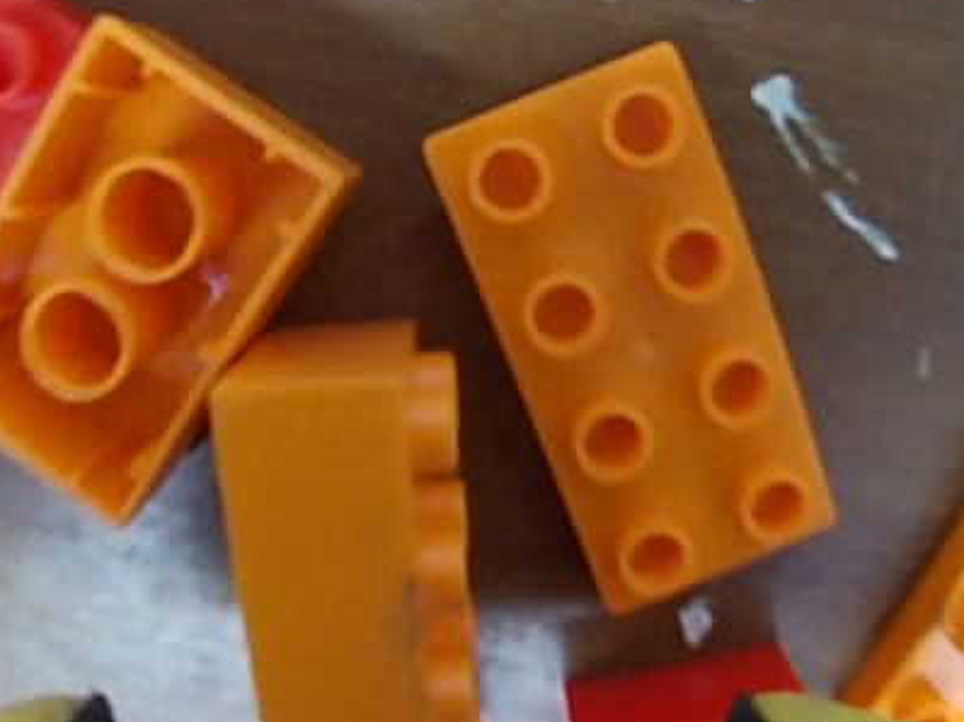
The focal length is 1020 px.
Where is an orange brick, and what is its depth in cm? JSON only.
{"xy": [589, 202], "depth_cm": 11.3}
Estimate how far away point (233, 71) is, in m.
0.123
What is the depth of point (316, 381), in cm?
9.0
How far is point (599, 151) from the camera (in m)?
0.112
